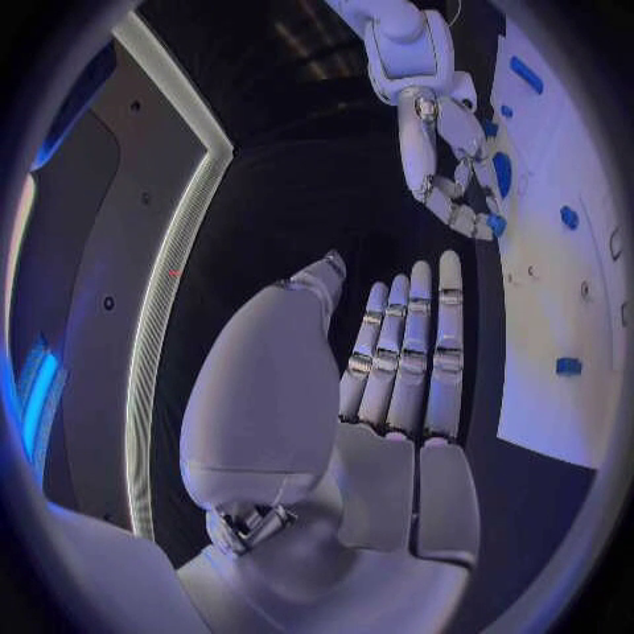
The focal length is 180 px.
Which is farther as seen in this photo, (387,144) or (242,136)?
(242,136)

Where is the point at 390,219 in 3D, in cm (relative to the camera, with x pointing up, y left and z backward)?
(28.9, -26.2, -60.8)

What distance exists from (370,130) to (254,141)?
3.420 ft

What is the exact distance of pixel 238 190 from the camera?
1.07 metres

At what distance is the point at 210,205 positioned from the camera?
1208 millimetres

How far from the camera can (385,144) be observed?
70.4 cm

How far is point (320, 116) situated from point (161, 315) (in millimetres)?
1630

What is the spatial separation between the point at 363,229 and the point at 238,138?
1.52m

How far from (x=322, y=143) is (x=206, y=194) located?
1.03 meters

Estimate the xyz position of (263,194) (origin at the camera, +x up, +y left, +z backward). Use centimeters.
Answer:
(57.3, 33.7, -93.6)

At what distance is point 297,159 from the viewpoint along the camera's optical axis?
0.91 metres

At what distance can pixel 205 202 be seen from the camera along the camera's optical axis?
1.20 meters

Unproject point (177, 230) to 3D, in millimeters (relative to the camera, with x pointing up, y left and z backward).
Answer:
(534, 1117, -1071)

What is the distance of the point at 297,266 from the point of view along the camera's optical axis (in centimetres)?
72.1

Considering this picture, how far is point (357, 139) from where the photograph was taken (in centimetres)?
77.6

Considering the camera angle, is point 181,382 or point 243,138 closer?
point 181,382

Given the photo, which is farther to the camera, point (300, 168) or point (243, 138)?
point (243, 138)

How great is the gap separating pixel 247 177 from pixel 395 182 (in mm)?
1005

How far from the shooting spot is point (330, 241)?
0.69m

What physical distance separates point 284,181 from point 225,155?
0.96 meters

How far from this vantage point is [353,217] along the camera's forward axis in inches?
26.50
